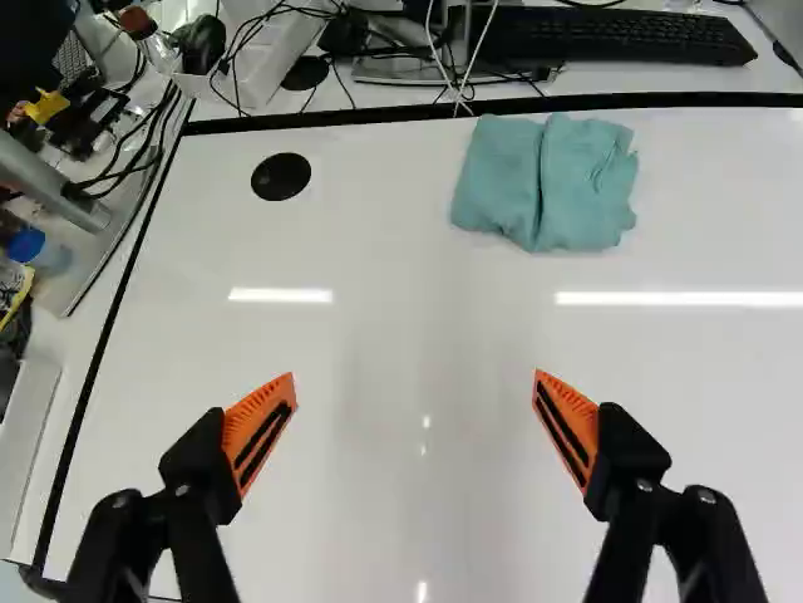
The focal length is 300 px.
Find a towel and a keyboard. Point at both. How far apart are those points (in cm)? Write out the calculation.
Towel: pixel (545, 184), depth ≈ 36.7 cm
Keyboard: pixel (627, 35), depth ≈ 43.8 cm
Offset in the image plane ≈ 31.1 cm
Depth offset = 43.8 − 36.7 = 7.1 cm
Total distance = √(offset in the image plane² + depth offset²) = √(31.1² + 7.1²) = 31.9 cm
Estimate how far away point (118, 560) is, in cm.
8.3
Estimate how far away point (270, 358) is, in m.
0.343
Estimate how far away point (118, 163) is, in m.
0.473
